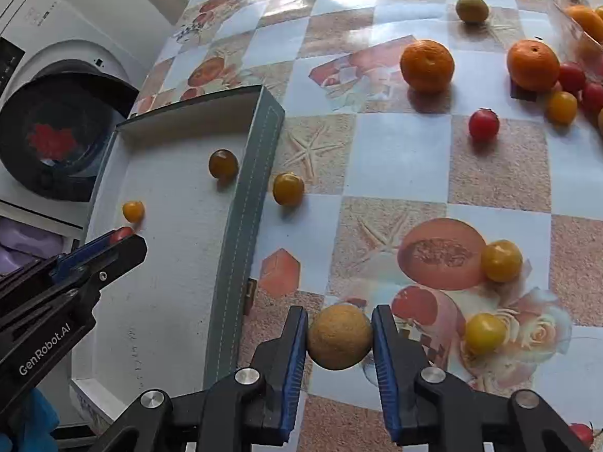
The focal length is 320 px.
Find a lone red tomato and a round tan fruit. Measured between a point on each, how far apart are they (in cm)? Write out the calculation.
Lone red tomato: at (484, 124), depth ≈ 16.6 cm
Round tan fruit: at (339, 337), depth ≈ 10.8 cm
Gap in the image plane ≈ 13.4 cm
Depth gap = 16.6 - 10.8 = 5.8 cm
Distance = sqrt(gap in the image plane^2 + depth gap^2) = sqrt(13.4^2 + 5.8^2) = 14.6 cm
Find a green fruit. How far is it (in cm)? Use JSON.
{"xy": [472, 9], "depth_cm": 18.4}
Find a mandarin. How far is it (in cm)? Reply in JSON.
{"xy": [427, 65], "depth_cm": 17.4}
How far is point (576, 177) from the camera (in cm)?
15.3
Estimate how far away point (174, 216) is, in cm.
24.4
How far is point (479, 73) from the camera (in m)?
0.189
